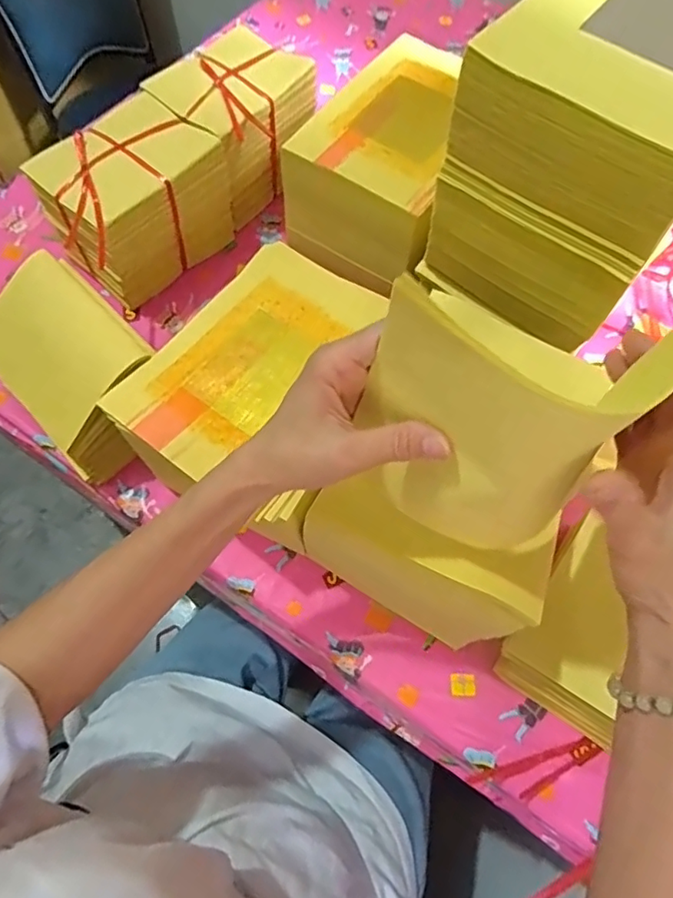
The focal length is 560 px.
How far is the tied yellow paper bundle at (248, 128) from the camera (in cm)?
66.0
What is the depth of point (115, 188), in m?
0.544
